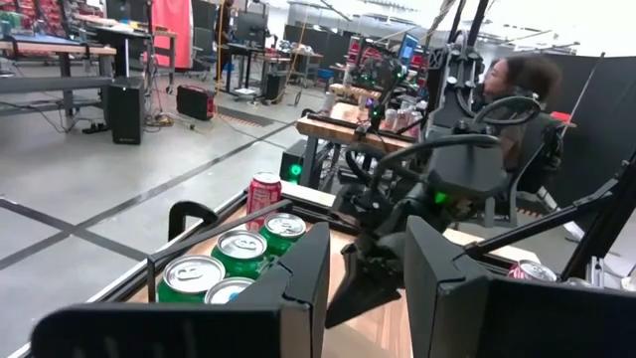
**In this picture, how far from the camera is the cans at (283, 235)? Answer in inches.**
Maybe 15.2 in.

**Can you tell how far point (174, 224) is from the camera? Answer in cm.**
It's about 65.3 cm away.

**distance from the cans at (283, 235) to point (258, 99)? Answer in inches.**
Roughly 220.5 in.

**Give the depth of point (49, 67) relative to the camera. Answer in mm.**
3401 mm, roughly.

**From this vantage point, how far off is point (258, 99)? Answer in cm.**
Roughly 568.0 cm.

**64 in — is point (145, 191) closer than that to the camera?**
Nope

